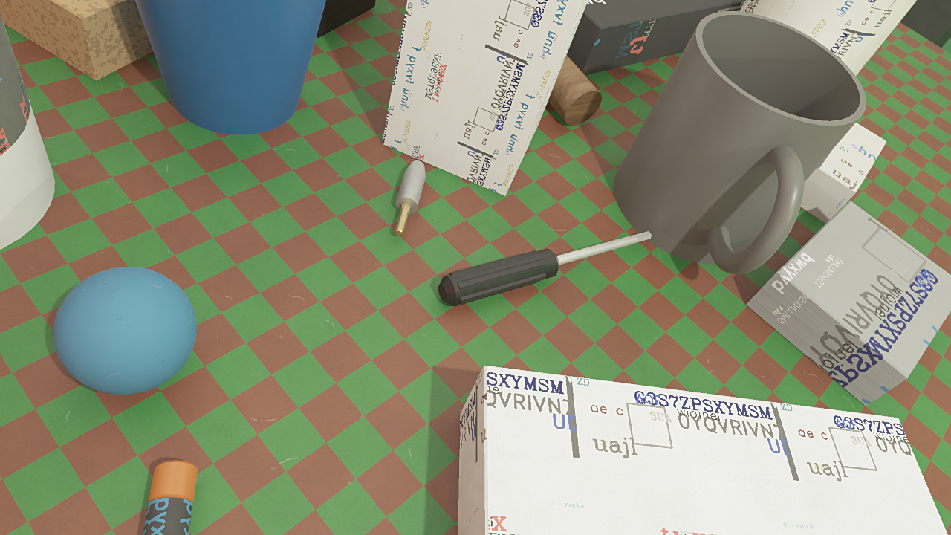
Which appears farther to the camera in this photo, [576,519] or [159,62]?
[159,62]

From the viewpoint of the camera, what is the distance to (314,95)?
356 mm

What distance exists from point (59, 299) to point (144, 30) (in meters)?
0.152

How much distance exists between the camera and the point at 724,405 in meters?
0.246

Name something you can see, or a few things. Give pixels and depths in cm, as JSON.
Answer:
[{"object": "plug", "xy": [409, 193], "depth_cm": 31.4}, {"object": "screwdriver", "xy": [517, 271], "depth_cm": 29.6}]

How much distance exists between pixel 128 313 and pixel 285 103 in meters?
0.149

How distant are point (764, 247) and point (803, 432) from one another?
0.255 ft

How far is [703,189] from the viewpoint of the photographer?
313 mm

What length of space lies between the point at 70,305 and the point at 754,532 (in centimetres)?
22.8

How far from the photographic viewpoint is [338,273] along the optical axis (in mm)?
289

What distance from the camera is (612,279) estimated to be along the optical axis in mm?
326

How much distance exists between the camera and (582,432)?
0.738 ft

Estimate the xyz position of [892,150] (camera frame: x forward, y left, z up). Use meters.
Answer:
(0.463, -0.285, 0.080)

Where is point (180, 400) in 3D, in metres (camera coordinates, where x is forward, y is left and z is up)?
(0.239, 0.104, -0.047)

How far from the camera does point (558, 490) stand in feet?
0.690

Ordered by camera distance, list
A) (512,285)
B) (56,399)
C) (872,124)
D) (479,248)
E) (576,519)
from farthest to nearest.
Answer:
(872,124), (479,248), (512,285), (56,399), (576,519)

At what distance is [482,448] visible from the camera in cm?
21.7

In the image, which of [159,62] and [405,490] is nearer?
[405,490]
